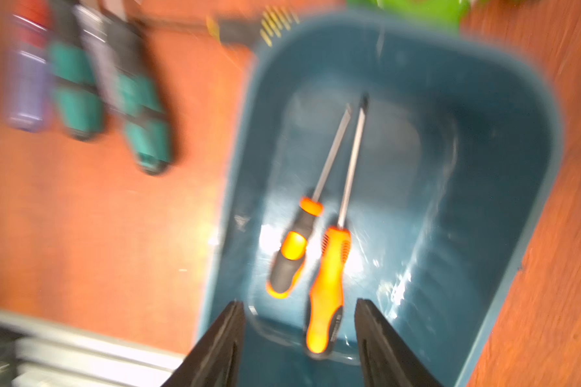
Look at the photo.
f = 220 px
State the lateral offset of the teal storage box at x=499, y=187 with respect to the gripper tips. [cm] Round it. Don't use digits.

right by twelve centimetres

Along the approach vector, what's the offset from the TCP to the teal storage box? [cm] Round it. Don't use digits.

six centimetres

Should the gripper go up or down in the onboard camera view so it's aimed squarely at the teal storage box?

up

